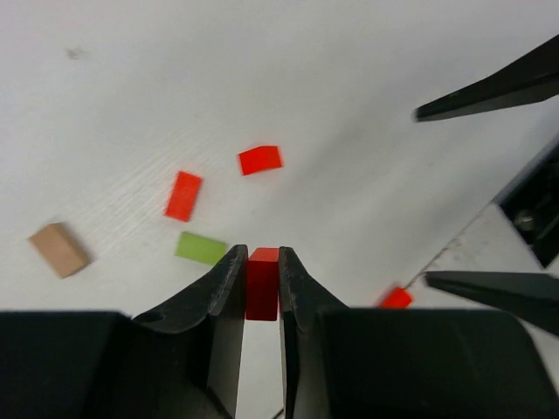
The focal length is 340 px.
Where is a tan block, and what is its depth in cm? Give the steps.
Position in the image: (58, 250)
Opposite edges: (43, 228), (76, 271)
Apparent span = √((76 − 43)² + (271 − 228)²) = 54 px
Physical span ≈ 5.1 cm
Distance = focal length × physical span ÷ apparent span = 340 × 5.1 ÷ 54 = 32.1 cm
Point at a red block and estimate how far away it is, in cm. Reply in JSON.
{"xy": [263, 285], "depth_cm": 13.3}
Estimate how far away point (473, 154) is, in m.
0.435
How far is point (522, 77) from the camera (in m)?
0.132
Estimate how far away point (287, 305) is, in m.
0.084
